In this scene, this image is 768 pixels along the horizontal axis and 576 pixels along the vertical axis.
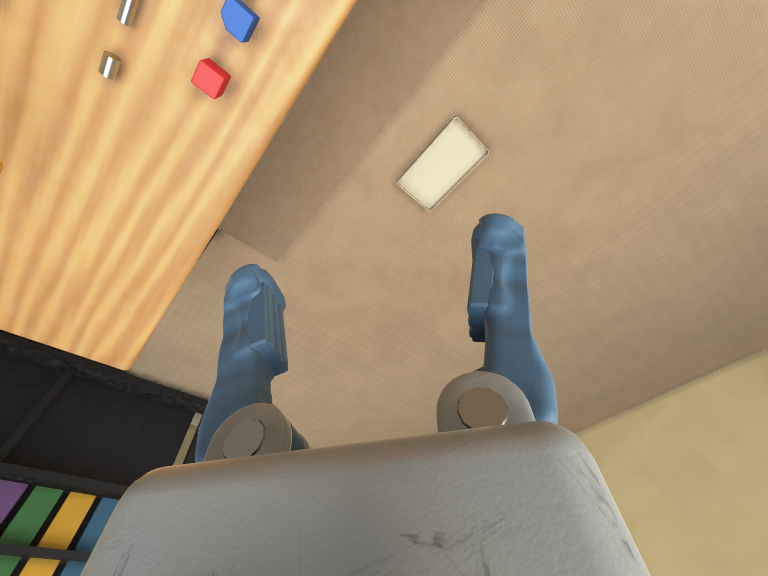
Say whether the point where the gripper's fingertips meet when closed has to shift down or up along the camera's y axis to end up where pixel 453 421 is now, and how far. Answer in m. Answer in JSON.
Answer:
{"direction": "down", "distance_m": 0.035}

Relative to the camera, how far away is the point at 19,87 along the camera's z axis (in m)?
0.548

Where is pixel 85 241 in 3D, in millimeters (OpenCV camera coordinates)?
(-672, -105, 734)

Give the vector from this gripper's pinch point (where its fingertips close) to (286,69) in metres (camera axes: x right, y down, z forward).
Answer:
(-0.161, -0.361, 0.430)

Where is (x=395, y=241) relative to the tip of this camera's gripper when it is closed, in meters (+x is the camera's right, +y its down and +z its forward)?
(0.064, -0.231, 1.566)

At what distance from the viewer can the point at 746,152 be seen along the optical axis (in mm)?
1492

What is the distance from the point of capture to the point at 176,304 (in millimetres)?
1875

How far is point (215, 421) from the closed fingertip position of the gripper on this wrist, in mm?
71

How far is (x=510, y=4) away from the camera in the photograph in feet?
3.670

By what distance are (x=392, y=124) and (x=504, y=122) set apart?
46.7cm

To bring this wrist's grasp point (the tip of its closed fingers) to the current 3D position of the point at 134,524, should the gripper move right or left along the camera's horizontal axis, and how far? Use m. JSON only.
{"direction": "left", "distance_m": 0.031}

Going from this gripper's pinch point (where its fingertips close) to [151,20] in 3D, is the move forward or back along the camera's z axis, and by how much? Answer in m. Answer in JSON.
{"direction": "forward", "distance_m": 0.381}

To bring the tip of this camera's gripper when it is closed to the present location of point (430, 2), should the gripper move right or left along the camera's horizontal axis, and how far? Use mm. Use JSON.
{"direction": "right", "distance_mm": 160}

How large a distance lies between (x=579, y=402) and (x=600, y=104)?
94.84 inches

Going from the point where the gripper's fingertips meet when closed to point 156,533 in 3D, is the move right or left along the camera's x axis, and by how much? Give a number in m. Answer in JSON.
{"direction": "left", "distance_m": 0.027}

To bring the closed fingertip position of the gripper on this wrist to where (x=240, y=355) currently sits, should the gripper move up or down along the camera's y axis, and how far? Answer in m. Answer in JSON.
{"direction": "down", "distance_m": 0.028}

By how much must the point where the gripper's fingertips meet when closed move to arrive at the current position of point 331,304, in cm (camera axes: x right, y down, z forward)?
(-30.8, 10.8, 181.7)

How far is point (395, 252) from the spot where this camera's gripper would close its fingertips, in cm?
162.0

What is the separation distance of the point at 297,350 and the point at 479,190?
58.98 inches

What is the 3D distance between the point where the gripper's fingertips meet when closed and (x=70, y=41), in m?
0.733
